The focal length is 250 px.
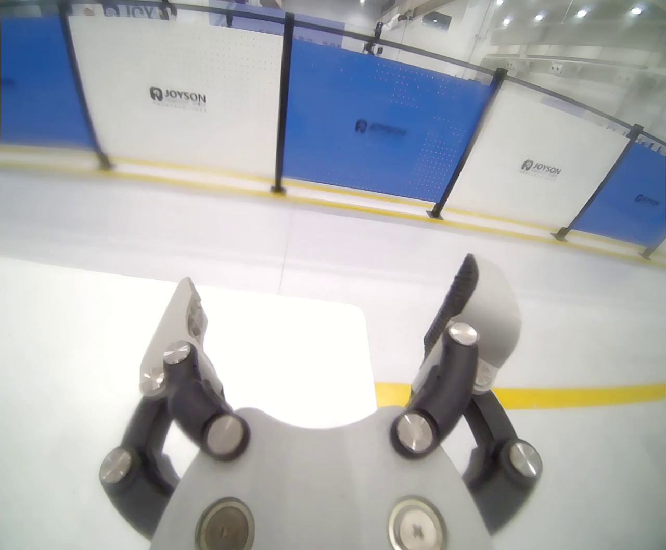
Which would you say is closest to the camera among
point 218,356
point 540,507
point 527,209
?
point 218,356

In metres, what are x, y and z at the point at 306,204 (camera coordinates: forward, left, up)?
(1.974, 0.168, 0.484)

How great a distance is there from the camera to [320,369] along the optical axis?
388 mm

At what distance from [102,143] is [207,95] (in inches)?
39.72

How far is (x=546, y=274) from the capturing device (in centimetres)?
184.9

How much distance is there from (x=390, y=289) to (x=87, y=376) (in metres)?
1.33

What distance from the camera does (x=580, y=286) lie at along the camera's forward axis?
1.82m

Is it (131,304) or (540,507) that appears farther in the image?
(540,507)

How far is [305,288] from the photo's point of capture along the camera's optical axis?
1354 millimetres

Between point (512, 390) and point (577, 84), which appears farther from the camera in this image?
point (577, 84)

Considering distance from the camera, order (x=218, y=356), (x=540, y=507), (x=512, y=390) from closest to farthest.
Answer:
1. (x=218, y=356)
2. (x=540, y=507)
3. (x=512, y=390)

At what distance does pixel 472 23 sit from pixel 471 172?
1.01 meters

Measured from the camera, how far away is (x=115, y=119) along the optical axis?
5.881ft

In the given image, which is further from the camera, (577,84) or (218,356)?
(577,84)

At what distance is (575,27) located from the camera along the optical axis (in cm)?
145.9

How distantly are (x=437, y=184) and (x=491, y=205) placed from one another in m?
0.60

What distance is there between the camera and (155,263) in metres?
1.33

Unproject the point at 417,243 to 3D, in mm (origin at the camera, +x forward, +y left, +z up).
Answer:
(1832, -658, 169)

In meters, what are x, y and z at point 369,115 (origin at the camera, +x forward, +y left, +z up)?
(1.779, -0.302, 1.093)

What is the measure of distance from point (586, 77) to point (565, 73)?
0.584 feet

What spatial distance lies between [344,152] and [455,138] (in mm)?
860

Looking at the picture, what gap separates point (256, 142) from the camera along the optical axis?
6.268ft

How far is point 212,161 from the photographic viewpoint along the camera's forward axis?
2.00 metres
